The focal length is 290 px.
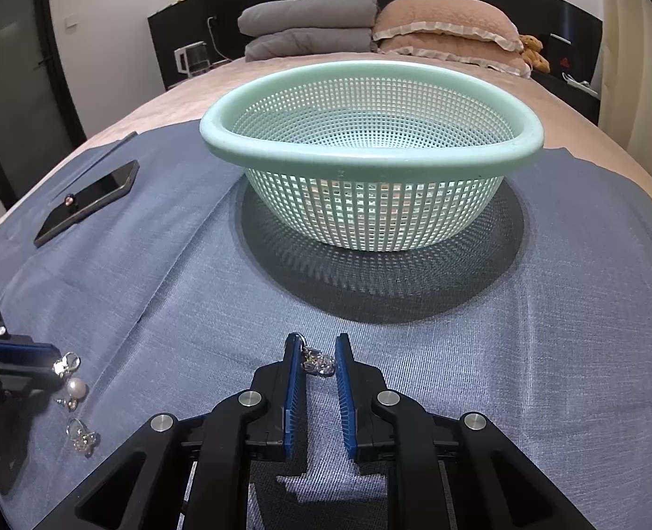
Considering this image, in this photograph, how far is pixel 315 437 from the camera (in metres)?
0.096

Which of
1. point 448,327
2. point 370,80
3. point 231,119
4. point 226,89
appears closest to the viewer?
point 448,327

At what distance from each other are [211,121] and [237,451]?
0.479 ft

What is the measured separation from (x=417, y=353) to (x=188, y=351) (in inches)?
4.24

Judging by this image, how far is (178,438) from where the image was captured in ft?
0.192

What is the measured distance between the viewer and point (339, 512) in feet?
0.242

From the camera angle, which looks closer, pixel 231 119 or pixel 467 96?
pixel 231 119

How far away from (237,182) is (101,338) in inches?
6.11

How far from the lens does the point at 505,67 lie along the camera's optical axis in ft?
2.613

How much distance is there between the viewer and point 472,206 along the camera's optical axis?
0.131m

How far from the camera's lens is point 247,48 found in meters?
1.032

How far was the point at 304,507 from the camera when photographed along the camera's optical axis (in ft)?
0.248

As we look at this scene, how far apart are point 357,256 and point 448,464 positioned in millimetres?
115

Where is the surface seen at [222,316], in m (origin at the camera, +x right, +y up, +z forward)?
(-0.053, -0.026, 0.139)

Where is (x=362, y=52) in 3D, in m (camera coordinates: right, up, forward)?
(0.165, 0.895, 0.962)

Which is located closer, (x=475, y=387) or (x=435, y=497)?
(x=435, y=497)

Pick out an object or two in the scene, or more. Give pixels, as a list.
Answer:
- mint mesh basket (369, 157)

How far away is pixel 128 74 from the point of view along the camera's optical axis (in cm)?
132.5
